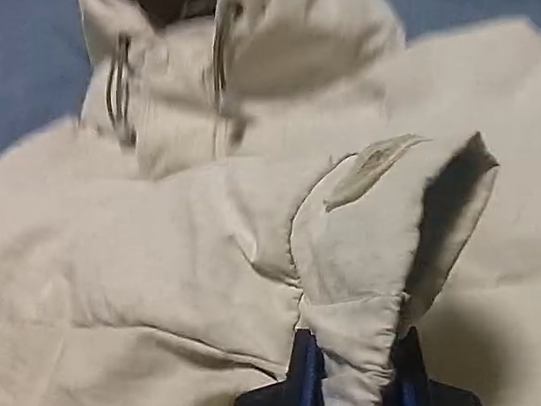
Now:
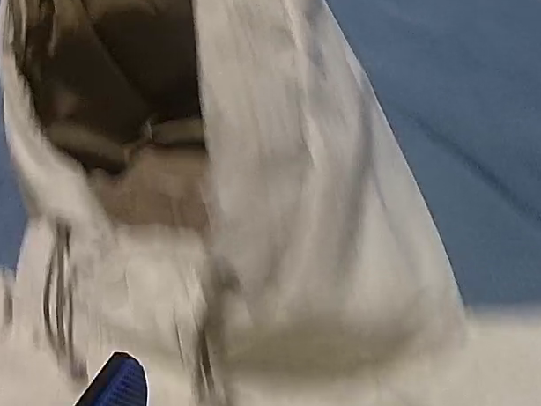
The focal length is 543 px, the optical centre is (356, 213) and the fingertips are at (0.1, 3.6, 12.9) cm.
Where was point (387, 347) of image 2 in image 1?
[352, 65]
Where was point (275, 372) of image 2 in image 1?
[273, 96]
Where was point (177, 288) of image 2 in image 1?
[205, 51]
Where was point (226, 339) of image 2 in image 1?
[236, 65]
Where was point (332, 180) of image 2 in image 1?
out of view
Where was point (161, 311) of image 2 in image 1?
[194, 69]
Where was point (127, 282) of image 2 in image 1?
[169, 58]
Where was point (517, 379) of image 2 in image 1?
[444, 62]
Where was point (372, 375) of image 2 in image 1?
[341, 80]
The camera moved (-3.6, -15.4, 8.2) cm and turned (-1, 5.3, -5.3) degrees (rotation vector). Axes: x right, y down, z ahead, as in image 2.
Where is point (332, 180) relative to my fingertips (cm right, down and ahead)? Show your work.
Match in image 1: out of view, so can't triangulate
Depth by eye ≈ 20.4 cm
Right of the camera = (x − centre x) × depth / focal length = (332 − 356) × 20.4 / 543 = -0.9 cm
Down from the camera = (y − centre y) × depth / focal length = (180 − 213) × 20.4 / 543 = -1.2 cm
From the fingertips = (right, down, depth) − fingertips = (-0.9, -1.2, 20.4) − (0.1, 3.6, 12.9) = (-1.0, -4.8, 7.5) cm
Between the fingers? no
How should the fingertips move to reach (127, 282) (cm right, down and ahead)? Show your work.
Match in image 1: (169, 58)
Lens distortion: too large to triangulate
Depth by eye ≈ 24.1 cm
Right of the camera ≈ -10.9 cm
Down from the camera ≈ 3.3 cm
From the fingertips = (right, down, depth) − fingertips = (-10.9, 3.3, 24.1) − (0.1, 3.6, 12.9) = (-11.0, -0.3, 11.2) cm
Between the fingers? no
